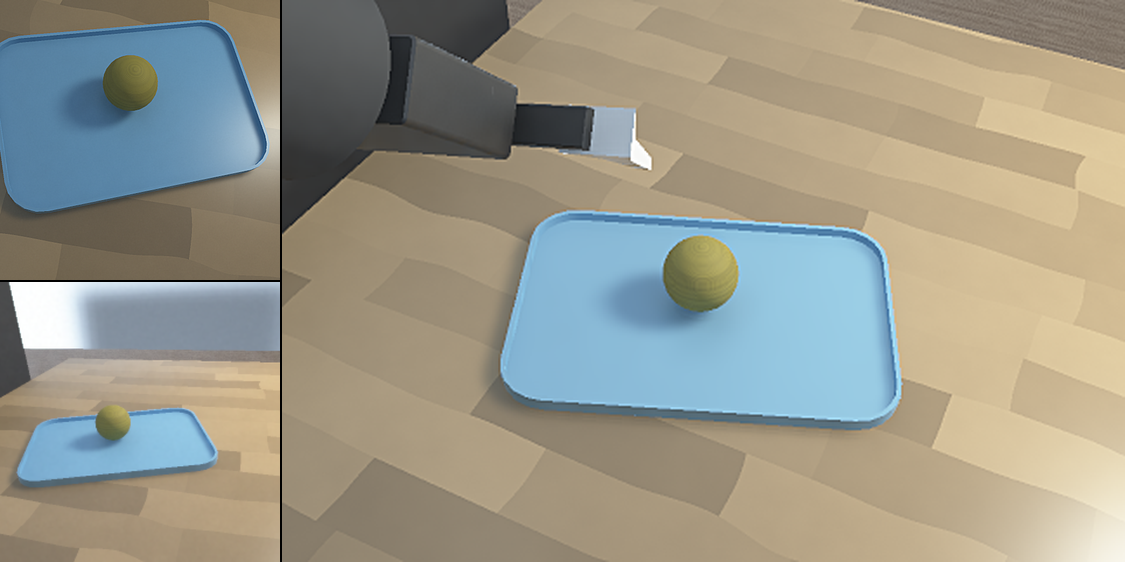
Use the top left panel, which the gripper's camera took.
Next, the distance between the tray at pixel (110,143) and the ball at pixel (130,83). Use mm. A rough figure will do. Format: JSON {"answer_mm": 70}
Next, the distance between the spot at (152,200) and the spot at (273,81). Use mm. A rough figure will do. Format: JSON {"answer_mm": 216}
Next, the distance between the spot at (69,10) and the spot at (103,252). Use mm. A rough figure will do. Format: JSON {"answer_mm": 276}
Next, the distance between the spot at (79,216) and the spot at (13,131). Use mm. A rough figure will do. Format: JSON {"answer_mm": 107}
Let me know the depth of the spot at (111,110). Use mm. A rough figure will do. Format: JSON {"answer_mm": 406}
